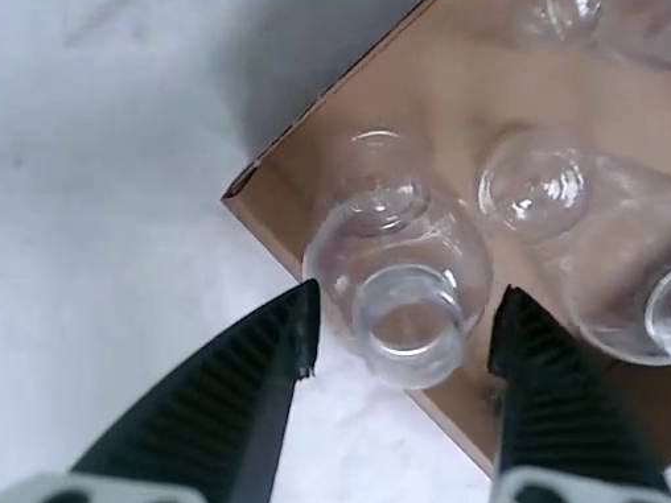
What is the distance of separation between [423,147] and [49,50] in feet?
0.423

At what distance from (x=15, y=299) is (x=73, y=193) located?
0.155ft

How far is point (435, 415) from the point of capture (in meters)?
0.173

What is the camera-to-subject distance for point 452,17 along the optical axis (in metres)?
0.192

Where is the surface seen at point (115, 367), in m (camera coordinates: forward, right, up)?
(0.234, -0.084, -0.045)

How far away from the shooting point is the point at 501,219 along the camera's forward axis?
0.213 metres

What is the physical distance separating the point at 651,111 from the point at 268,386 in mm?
166

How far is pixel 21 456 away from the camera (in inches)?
9.63

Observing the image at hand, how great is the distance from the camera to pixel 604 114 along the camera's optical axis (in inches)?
7.91

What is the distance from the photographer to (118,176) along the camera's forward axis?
0.696ft

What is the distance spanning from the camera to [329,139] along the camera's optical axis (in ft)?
0.674

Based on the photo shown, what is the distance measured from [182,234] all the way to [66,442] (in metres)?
0.100

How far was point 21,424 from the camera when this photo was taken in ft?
0.789

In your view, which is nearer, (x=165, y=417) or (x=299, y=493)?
(x=165, y=417)

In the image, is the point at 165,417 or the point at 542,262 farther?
the point at 542,262

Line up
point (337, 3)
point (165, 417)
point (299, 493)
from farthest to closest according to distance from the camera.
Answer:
1. point (299, 493)
2. point (337, 3)
3. point (165, 417)

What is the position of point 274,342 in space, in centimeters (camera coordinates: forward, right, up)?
(11.8, -1.2, -1.8)
